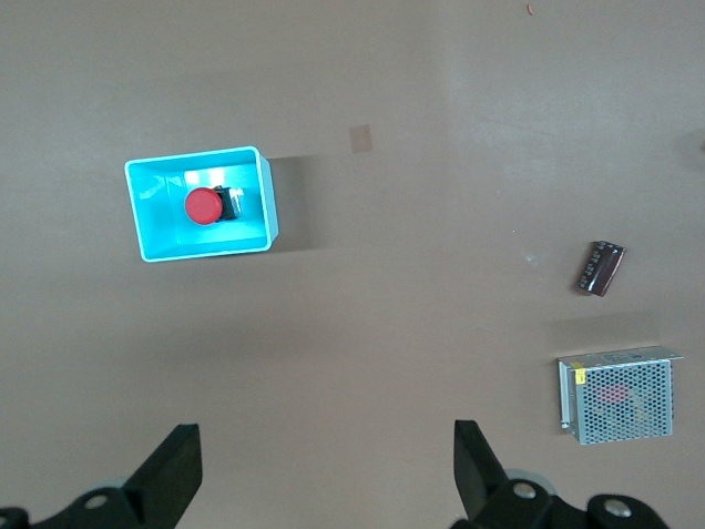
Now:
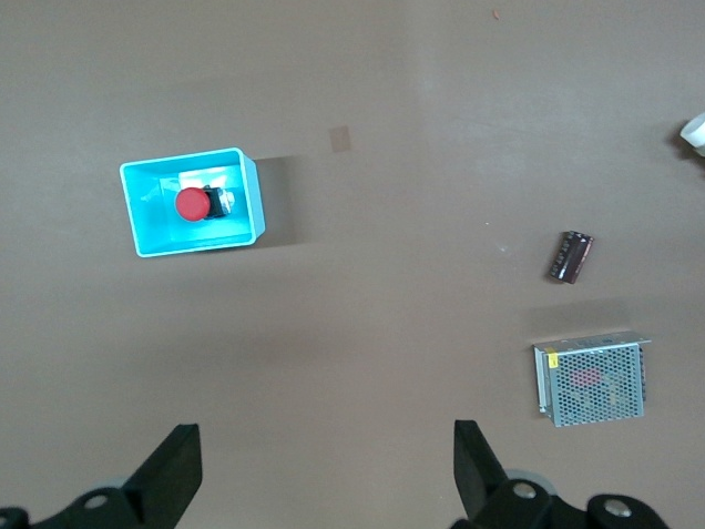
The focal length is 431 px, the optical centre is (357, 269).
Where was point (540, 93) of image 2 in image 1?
[574, 95]
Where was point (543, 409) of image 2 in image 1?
[566, 425]
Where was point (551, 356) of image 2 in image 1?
[578, 372]
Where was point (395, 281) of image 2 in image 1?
[415, 290]
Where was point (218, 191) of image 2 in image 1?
[230, 191]
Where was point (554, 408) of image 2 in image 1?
[580, 426]
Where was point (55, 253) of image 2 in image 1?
[52, 254]
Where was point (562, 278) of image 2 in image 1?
[591, 290]
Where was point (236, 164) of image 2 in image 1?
[251, 164]
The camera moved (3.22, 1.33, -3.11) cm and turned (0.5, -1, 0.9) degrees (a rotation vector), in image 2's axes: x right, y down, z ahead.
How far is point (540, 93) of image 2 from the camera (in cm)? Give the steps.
In image 1: (574, 95)
Lens distortion: small
With the camera's turn undone = (574, 95) rotated by (-0.5, 1, -0.9) degrees = (580, 94)
Shift in x = 580 - 540 = 40 px
Pixels from centre = 580 - 357 = 223 px
Depth = (focal length * move right - pixels from centre * move ahead) / shift = (431 * 3.22 - 223 * (-3.11)) / 40 = (1387.82 - (-693.53)) / 40 = 2081.35 / 40 = 52.0 cm
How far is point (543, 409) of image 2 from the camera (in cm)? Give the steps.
In image 1: (566, 425)
Lens distortion: small
With the camera's turn undone = (566, 425) rotated by (-0.5, 1, -0.9) degrees = (579, 427)
Shift in x = 579 - 543 = 36 px
Pixels from centre = 579 - 357 = 222 px
Depth = (focal length * move right - pixels from centre * move ahead) / shift = (431 * 3.22 - 222 * (-3.11)) / 36 = (1387.82 - (-690.42)) / 36 = 2078.24 / 36 = 57.7 cm
